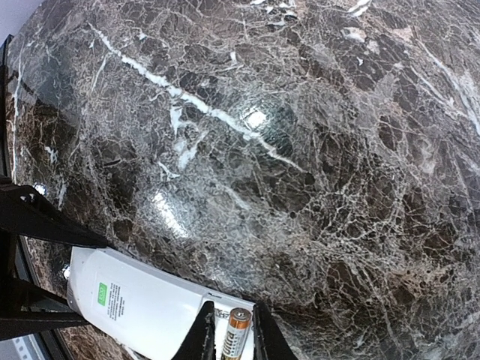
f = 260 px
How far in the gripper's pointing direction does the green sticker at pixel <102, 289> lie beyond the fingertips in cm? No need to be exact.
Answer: Close to 3 cm.
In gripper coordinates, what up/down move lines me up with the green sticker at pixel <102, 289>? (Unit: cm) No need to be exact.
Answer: The gripper should go 3 cm down.
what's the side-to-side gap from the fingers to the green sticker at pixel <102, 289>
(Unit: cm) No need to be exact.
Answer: Just about 8 cm left.
